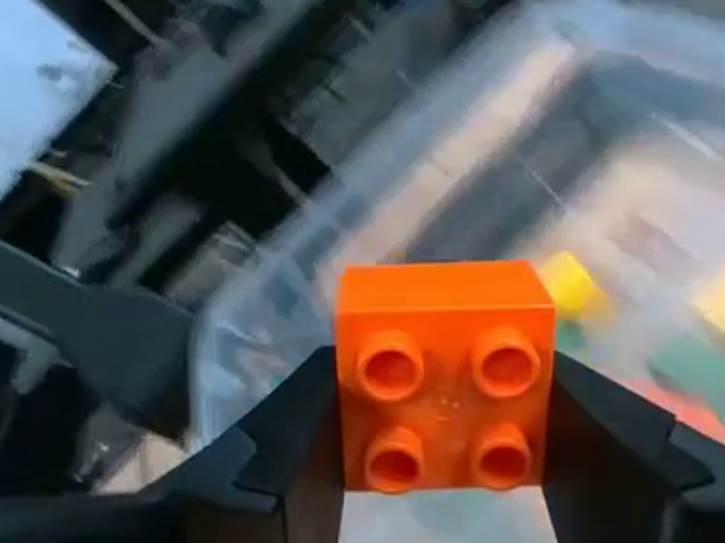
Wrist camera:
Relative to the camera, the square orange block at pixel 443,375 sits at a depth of 9.0 cm.
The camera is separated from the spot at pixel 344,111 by 292.9 cm.
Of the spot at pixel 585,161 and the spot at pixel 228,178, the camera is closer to the spot at pixel 585,161.
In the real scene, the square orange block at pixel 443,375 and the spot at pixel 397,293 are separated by 1.4 cm, point to point.
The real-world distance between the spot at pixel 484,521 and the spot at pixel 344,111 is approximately 276.5 cm.
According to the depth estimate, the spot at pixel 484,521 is 32.1 cm from the camera.
